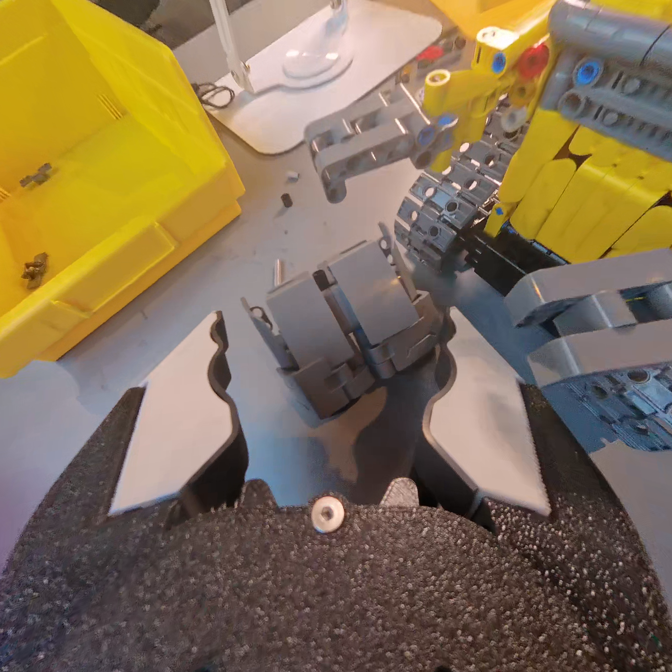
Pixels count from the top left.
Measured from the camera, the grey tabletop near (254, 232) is 22.7 centimetres away.
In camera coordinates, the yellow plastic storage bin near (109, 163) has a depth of 30.3 centimetres.
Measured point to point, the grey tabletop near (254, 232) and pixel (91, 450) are 19.5 centimetres apart.
